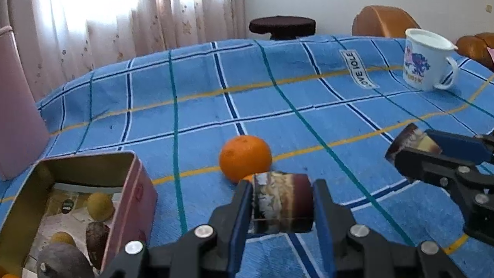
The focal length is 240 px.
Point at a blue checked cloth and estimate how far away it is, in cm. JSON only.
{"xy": [171, 107], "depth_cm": 31.4}
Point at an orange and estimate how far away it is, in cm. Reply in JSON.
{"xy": [246, 155], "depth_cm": 19.5}
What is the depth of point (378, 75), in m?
0.407
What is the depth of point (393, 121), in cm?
28.6
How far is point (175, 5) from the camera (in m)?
1.304
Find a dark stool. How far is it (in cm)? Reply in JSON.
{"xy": [283, 27], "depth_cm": 188.9}
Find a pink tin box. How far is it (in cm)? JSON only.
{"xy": [109, 173], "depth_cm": 17.6}
